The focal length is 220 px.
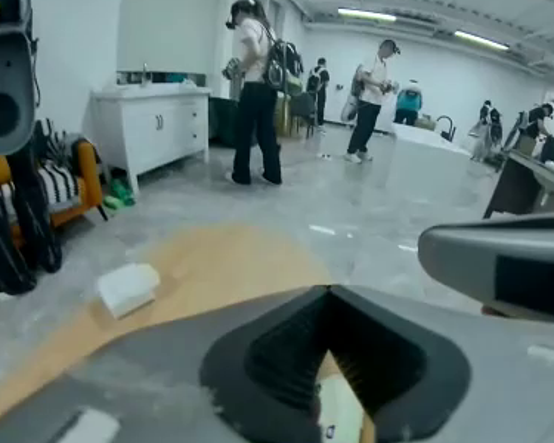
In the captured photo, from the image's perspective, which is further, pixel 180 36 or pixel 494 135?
pixel 494 135

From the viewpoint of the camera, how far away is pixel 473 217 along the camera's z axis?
160.7 cm

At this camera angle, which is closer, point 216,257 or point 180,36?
point 216,257

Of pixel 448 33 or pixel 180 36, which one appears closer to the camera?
pixel 180 36

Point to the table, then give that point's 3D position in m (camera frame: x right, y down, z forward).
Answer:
(213,260), at (-0.170, 0.106, 0.612)

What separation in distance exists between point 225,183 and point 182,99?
86.0 centimetres

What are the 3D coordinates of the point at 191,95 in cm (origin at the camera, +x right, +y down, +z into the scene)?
(-84.4, -112.8, 184.1)

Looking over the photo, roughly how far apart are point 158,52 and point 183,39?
0.41 m

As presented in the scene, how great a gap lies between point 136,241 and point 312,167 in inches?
71.38

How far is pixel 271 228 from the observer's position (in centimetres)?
148.7

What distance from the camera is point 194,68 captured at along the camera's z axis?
2382mm

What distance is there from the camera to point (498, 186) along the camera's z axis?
123.2cm

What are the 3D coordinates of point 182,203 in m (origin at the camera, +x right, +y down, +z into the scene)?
(-0.716, -0.121, 1.675)

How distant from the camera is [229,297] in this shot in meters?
0.52

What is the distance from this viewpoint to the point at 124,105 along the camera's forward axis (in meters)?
1.35

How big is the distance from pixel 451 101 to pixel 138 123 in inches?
212.66

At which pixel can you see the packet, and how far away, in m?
(126,287), 0.431 m

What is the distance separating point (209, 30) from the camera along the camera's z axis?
2.24m

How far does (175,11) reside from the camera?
5.646 feet

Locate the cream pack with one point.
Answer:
[342,418]
